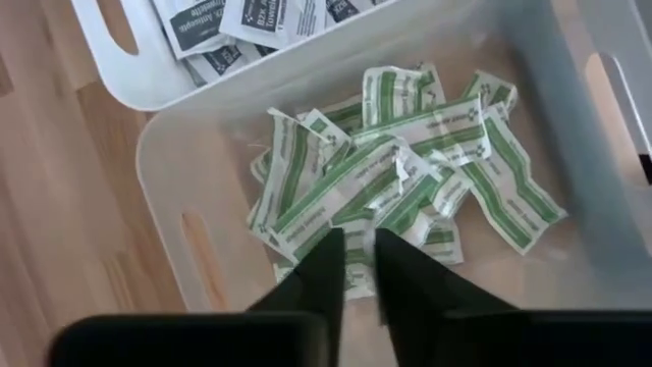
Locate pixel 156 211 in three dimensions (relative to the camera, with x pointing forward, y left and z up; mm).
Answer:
(138, 74, -12)

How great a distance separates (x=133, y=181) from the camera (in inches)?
8.90

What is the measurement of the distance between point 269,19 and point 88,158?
0.166 metres

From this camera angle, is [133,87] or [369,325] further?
[369,325]

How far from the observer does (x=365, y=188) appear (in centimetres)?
15.9

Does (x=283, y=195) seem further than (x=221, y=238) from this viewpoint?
No

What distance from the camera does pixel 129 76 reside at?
14.8 centimetres

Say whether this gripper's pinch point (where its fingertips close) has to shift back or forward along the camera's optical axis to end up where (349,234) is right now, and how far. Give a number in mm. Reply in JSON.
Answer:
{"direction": "forward", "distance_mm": 55}

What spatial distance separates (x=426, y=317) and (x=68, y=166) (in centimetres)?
26.9

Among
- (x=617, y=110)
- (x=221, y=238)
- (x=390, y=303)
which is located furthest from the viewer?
(x=221, y=238)

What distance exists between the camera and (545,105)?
0.566 ft

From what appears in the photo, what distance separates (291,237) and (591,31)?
0.526 feet

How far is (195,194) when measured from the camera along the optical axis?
22.0 centimetres

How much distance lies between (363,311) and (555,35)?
18.0 centimetres

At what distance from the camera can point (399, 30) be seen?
5.70 inches

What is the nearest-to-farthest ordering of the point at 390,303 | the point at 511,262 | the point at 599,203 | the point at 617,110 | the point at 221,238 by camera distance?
the point at 390,303 < the point at 617,110 < the point at 599,203 < the point at 511,262 < the point at 221,238

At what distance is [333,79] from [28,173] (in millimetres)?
238

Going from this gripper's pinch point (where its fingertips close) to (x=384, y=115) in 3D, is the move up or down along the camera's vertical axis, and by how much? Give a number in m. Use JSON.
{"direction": "up", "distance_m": 0.053}

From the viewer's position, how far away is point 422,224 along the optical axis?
0.561 ft

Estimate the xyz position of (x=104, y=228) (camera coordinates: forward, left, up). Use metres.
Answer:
(0.230, 0.161, -0.033)

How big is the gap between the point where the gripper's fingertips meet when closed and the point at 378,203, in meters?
0.054

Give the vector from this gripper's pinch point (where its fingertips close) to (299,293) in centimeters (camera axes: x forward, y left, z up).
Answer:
(-4.6, 1.7, -0.3)

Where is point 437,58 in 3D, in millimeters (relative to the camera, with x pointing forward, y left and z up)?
(183, -59, 69)

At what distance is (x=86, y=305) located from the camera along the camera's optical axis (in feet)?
0.771

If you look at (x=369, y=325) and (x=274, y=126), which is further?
(x=369, y=325)

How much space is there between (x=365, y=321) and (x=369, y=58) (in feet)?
0.515

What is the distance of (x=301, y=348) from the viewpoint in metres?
0.036
